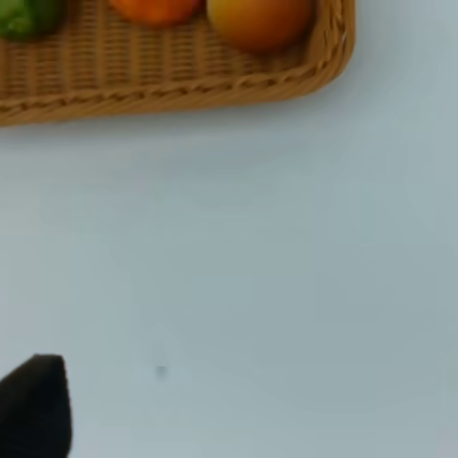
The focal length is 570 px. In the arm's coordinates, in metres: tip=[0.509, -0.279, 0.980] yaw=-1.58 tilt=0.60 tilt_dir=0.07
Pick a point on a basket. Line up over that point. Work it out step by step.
Basket: pixel (107, 66)
Going straight down, the gripper lands at: (281, 361)
Error right in the image: about -0.121 m
Error up in the image: about 0.209 m
Image right, in the arm's axes = (cos(yaw), sin(yaw)) = (cos(-1.58), sin(-1.58)) = (-0.009, -1.000)
Image up, in the arm's axes = (-sin(yaw), cos(yaw)) = (1.000, -0.009)
Move = error right * image right + error up * image up = -0.121 * (-0.009, -1.000) + 0.209 * (1.000, -0.009) = (0.210, 0.119) m
New position = tip + move = (0.509, -0.279) + (0.210, 0.119) = (0.719, -0.160) m
Length of the move = sqrt(0.210^2 + 0.119^2) = 0.241 m
Lined up to begin with (within 0.02 m)? 0.241 >= 0.02, so no
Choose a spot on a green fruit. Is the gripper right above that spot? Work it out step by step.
Green fruit: pixel (14, 19)
Going straight down, the gripper lands at: (281, 361)
Error right in the image: about -0.169 m
Error up in the image: about 0.221 m
Image right, in the arm's axes = (cos(yaw), sin(yaw)) = (cos(-1.58), sin(-1.58)) = (-0.009, -1.000)
Image up, in the arm's axes = (-sin(yaw), cos(yaw)) = (1.000, -0.009)
Move = error right * image right + error up * image up = -0.169 * (-0.009, -1.000) + 0.221 * (1.000, -0.009) = (0.223, 0.167) m
New position = tip + move = (0.509, -0.279) + (0.223, 0.167) = (0.732, -0.112) m
Length of the move = sqrt(0.223^2 + 0.167^2) = 0.279 m
Lined up (within 0.02 m)? 0.279 >= 0.02, so no
